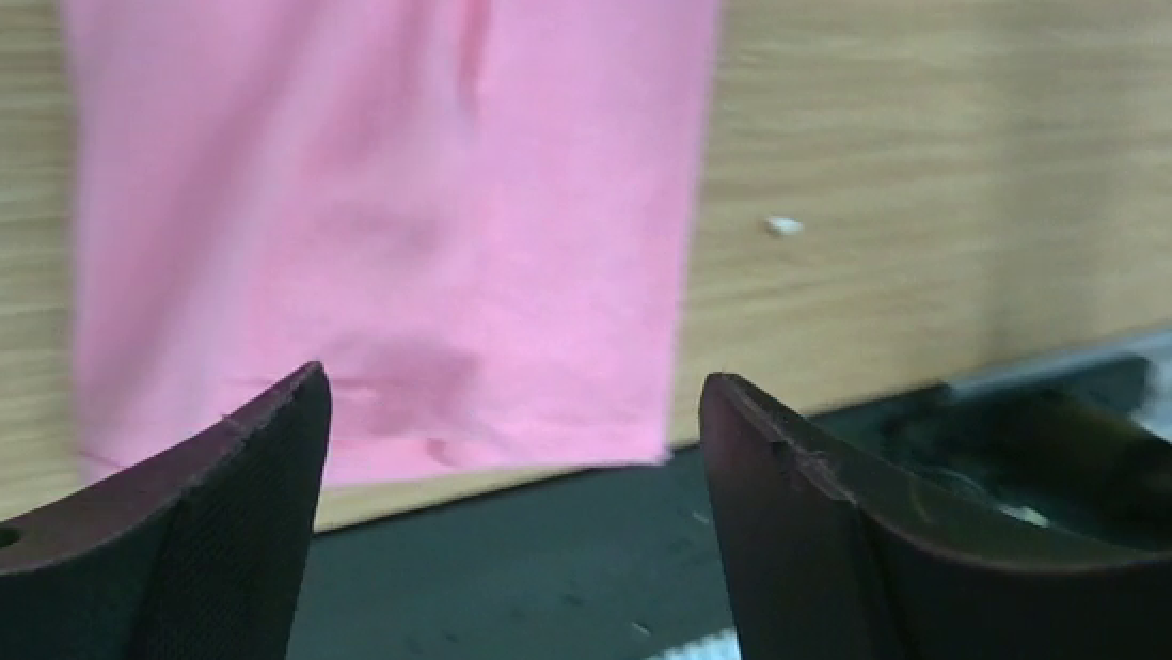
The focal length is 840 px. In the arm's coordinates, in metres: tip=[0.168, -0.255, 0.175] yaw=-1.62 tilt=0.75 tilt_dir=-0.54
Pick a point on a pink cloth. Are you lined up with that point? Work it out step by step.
Pink cloth: at (393, 18)
Where the gripper would land if lowered straight down: (334, 245)
Offset right in the image ≈ 0.022 m
Offset up in the image ≈ 0.076 m
Image right, in the arm's axes = (cos(yaw), sin(yaw)) = (cos(-1.62), sin(-1.62)) = (-0.049, -0.999)
Image up, in the arm's axes = (-sin(yaw), cos(yaw)) = (0.999, -0.049)
Move = offset right × image right + offset up × image up = 0.022 × (-0.049, -0.999) + 0.076 × (0.999, -0.049) = (0.075, -0.026) m
Target = tip + move = (0.168, -0.255) + (0.075, -0.026) = (0.243, -0.281) m
Distance to move = √(0.075² + (-0.026)²) = 0.079 m
Lined up (within 0.02 m)? 0.079 ≥ 0.02, so no
